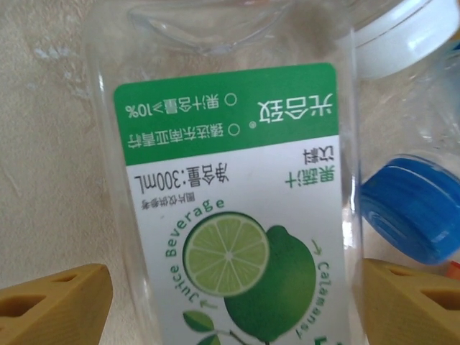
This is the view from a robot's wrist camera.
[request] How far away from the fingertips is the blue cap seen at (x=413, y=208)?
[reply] 0.060 m
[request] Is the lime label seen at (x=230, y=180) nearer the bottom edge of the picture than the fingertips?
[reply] No
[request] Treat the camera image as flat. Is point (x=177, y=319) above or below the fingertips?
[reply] Below
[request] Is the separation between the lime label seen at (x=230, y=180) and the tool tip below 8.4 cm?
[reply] Yes
